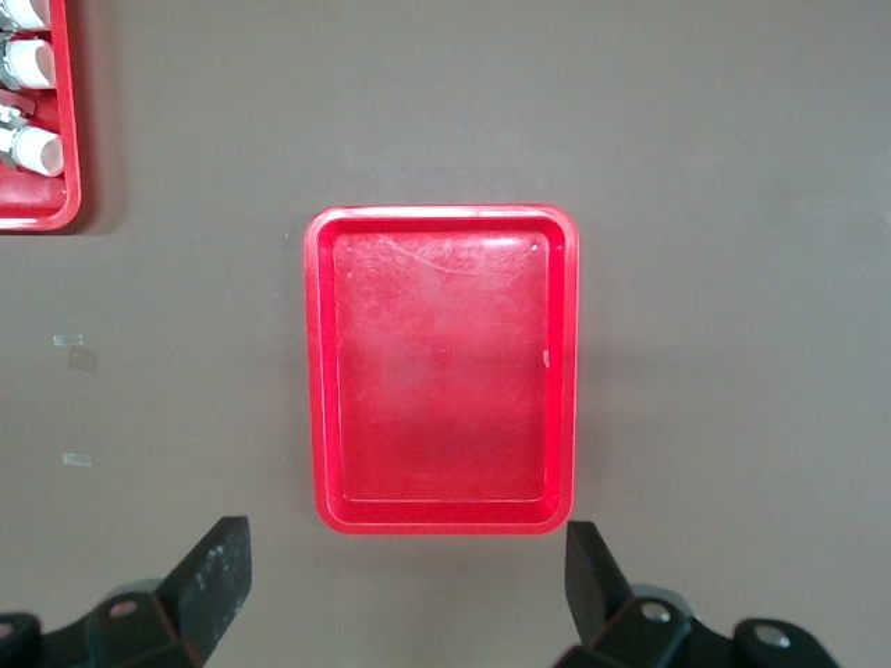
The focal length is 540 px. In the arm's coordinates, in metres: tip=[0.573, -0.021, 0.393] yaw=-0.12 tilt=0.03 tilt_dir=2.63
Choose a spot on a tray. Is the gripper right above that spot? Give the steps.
Tray: pixel (439, 369)
Spot straight below the gripper: (446, 354)
Error right in the image ≈ -0.008 m
Error up in the image ≈ -0.016 m
Image right, in the arm's axes = (cos(yaw), sin(yaw)) = (cos(-0.12), sin(-0.12)) = (0.993, -0.120)
Image up, in the arm's axes = (-sin(yaw), cos(yaw)) = (0.120, 0.993)
Move = error right * image right + error up * image up = -0.008 * (0.993, -0.120) + (-0.016) * (0.120, 0.993) = (-0.010, -0.015) m
New position = tip + move = (0.573, -0.021) + (-0.010, -0.015) = (0.563, -0.036) m
Length of the move = sqrt((-0.010)^2 + (-0.015)^2) = 0.018 m
Lined up (within 0.02 m)? 0.018 < 0.02, so yes
